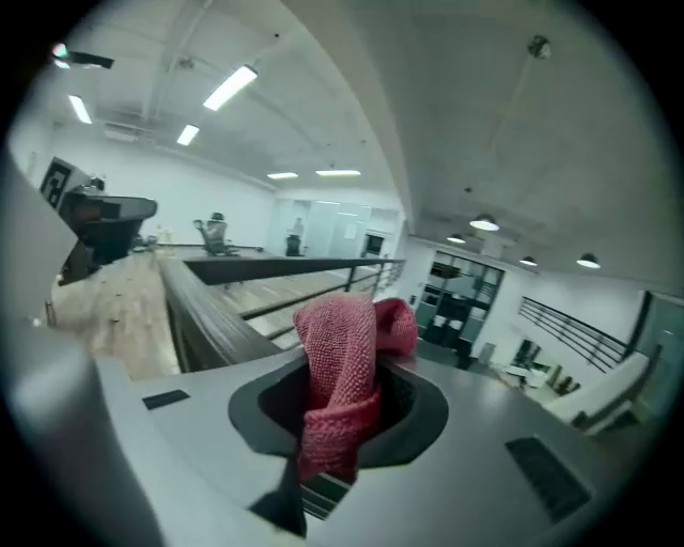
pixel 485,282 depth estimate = 610.6 centimeters
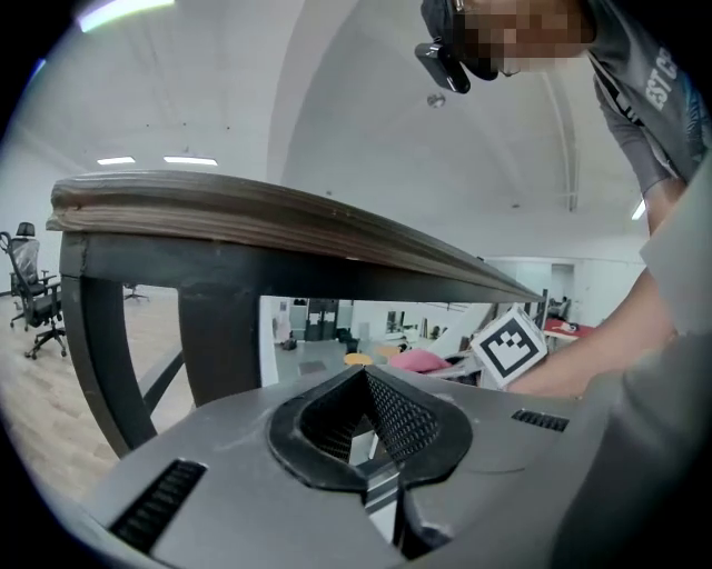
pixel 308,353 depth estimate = 741.0 centimeters
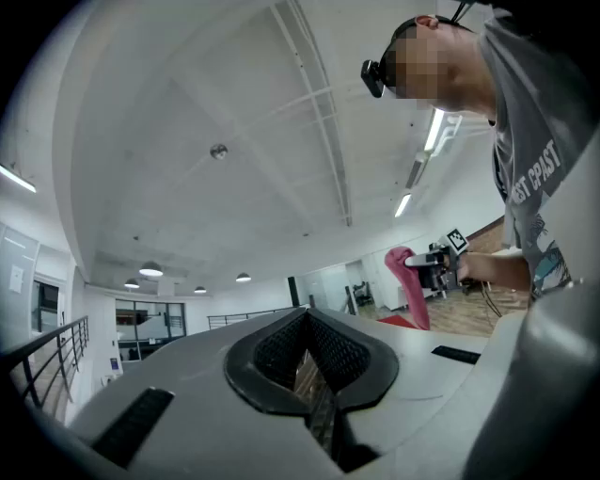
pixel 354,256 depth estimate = 530.2 centimeters
